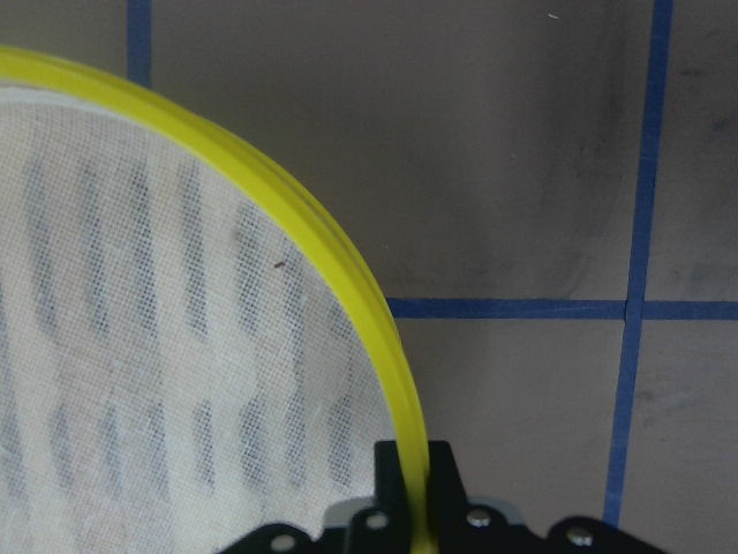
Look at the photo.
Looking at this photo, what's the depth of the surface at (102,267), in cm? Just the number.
16.2
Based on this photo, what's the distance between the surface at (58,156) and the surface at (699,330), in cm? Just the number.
29.8
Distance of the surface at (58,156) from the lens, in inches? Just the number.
6.0
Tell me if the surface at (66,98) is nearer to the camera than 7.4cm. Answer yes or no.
no
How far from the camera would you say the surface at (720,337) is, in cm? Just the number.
28.3
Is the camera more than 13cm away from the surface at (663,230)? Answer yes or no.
yes
